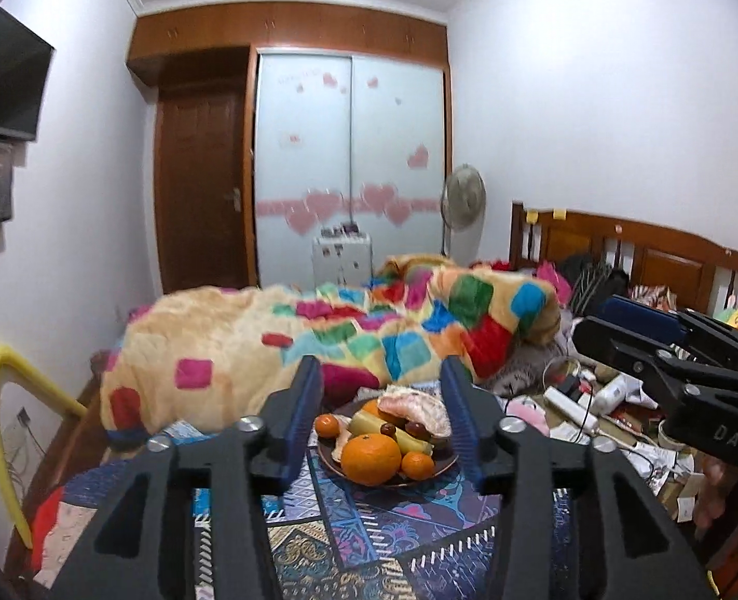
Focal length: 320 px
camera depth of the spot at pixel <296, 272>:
2211 mm
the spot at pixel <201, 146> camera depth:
2229 mm
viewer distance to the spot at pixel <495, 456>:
74 mm
